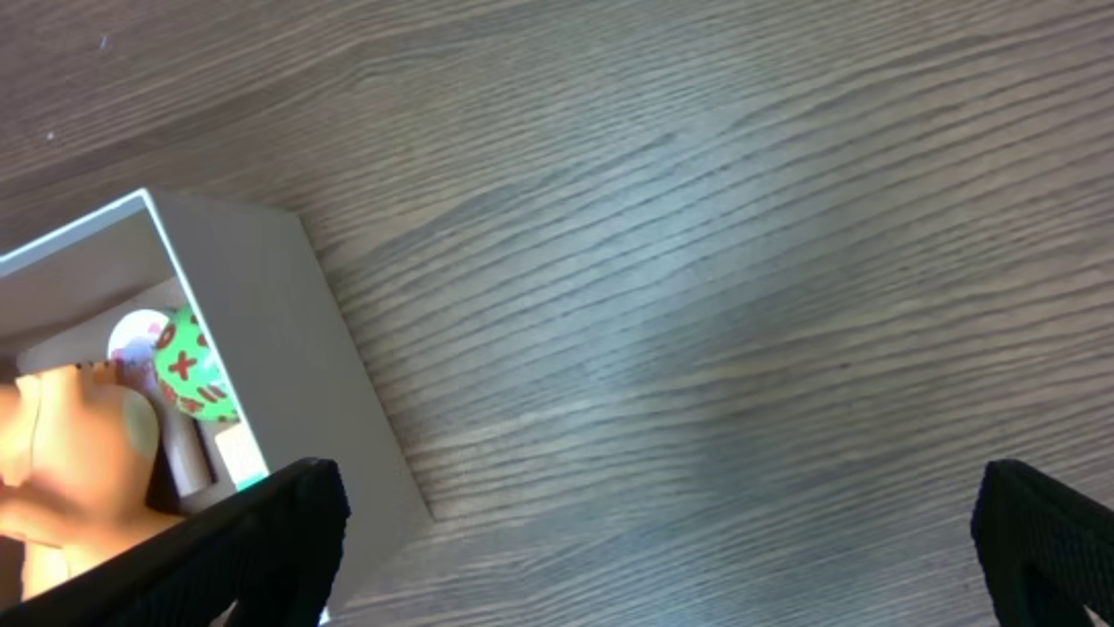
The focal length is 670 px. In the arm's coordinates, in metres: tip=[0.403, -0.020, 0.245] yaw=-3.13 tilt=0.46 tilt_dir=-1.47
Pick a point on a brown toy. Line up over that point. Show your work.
Brown toy: pixel (78, 429)
Going straight down, the gripper lands at: (673, 339)
Error right in the image ≈ -0.272 m
Error up in the image ≈ -0.041 m
Image right, in the arm's axes = (cos(yaw), sin(yaw)) = (cos(-3.13), sin(-3.13)) = (-1.000, -0.012)
Image up, in the arm's axes = (-sin(yaw), cos(yaw)) = (0.012, -1.000)
Move = error right × image right + error up × image up = -0.272 × (-1.000, -0.012) + (-0.041) × (0.012, -1.000) = (0.272, 0.044) m
Target = tip + move = (0.403, -0.020) + (0.272, 0.044) = (0.675, 0.024) m
Distance to move = √(0.272² + 0.044²) = 0.276 m
Lined up already (within 0.02 m)? 0.276 ≥ 0.02, so no
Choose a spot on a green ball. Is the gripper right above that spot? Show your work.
Green ball: pixel (193, 382)
Going straight down, the gripper lands at: (673, 339)
Error right in the image ≈ -0.215 m
Error up in the image ≈ -0.018 m
Image right, in the arm's axes = (cos(yaw), sin(yaw)) = (cos(-3.13), sin(-3.13)) = (-1.000, -0.012)
Image up, in the arm's axes = (-sin(yaw), cos(yaw)) = (0.012, -1.000)
Move = error right × image right + error up × image up = -0.215 × (-1.000, -0.012) + (-0.018) × (0.012, -1.000) = (0.215, 0.021) m
Target = tip + move = (0.403, -0.020) + (0.215, 0.021) = (0.618, 0.001) m
Distance to move = √(0.215² + 0.021²) = 0.216 m
Lined up (within 0.02 m)? 0.216 ≥ 0.02, so no
